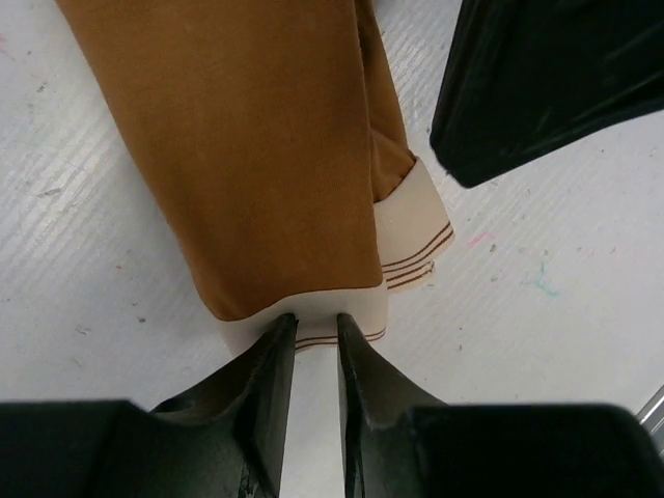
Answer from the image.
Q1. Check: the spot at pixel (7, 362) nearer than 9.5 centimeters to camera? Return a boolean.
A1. false

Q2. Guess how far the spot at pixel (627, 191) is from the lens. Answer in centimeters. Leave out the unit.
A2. 19.5

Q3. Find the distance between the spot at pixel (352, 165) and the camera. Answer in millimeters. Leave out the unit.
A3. 119

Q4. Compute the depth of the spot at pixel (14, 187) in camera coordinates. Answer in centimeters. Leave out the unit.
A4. 11.5

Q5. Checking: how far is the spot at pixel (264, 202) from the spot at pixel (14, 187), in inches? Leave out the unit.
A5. 2.8

